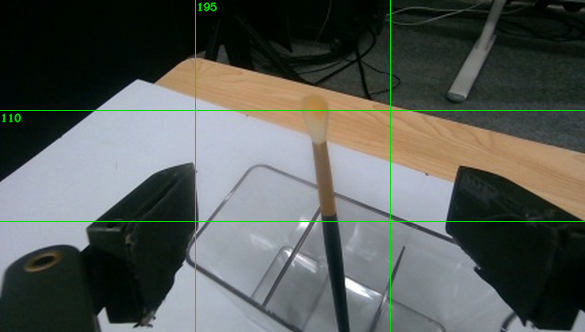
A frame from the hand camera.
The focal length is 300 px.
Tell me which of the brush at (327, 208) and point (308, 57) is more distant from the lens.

point (308, 57)

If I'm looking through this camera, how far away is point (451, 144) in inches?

about 12.1 inches

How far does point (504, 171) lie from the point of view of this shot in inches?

about 10.9 inches

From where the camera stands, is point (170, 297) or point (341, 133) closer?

point (170, 297)

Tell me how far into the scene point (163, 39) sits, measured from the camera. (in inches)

about 47.7 inches

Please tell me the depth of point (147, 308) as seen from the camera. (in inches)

about 2.5 inches

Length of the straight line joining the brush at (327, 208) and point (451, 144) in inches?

about 8.9 inches

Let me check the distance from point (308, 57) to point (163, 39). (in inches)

about 26.5 inches

